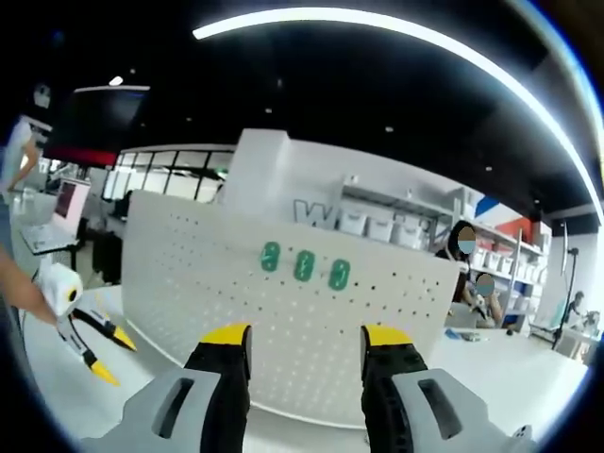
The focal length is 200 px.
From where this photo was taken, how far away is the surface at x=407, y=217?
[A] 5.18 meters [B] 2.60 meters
[B] 2.60 meters
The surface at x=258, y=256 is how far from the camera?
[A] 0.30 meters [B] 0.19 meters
[A] 0.30 meters
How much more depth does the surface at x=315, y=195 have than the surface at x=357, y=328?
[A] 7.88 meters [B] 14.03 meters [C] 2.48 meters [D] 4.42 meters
[C] 2.48 meters
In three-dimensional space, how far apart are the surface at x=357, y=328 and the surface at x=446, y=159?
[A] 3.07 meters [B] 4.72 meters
[A] 3.07 meters
